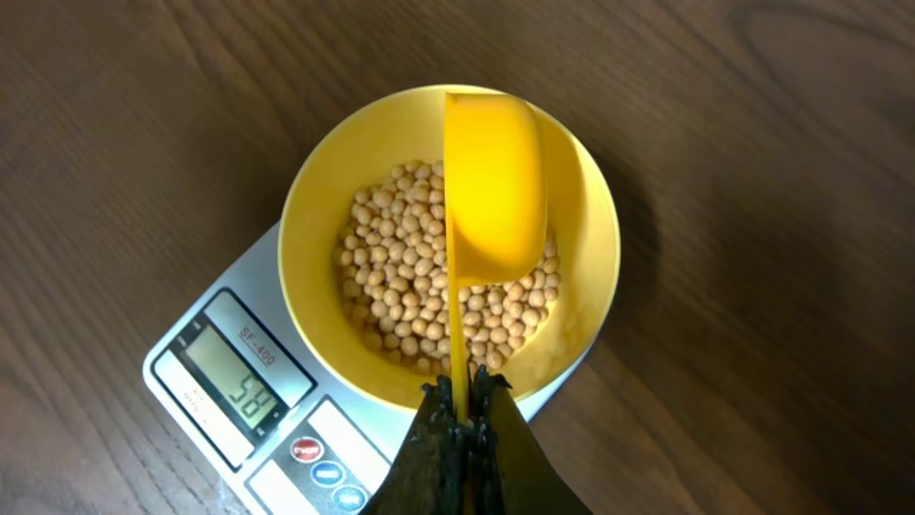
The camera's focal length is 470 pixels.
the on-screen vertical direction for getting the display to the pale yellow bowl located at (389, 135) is up
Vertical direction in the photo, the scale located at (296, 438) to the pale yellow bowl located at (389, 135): up.
